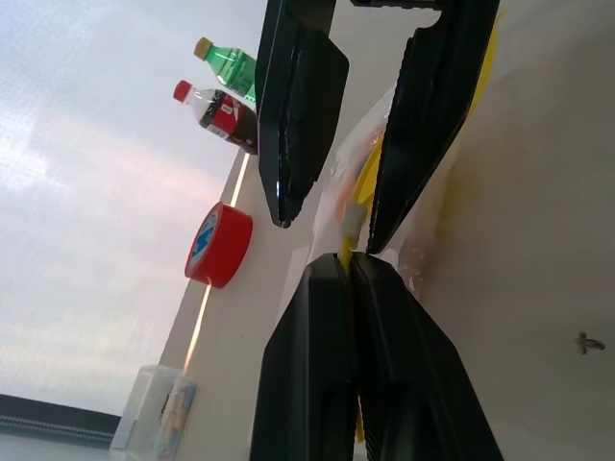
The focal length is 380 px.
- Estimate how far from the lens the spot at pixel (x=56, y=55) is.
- Looks like 74.4 centimetres.
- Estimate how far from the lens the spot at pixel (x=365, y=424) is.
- Looks like 7.0 centimetres.
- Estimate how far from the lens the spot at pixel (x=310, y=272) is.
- Looks like 7.9 centimetres.
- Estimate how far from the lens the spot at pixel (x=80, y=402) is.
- Looks like 72.4 centimetres.
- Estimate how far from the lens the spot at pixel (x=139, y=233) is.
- Looks like 81.4 centimetres.
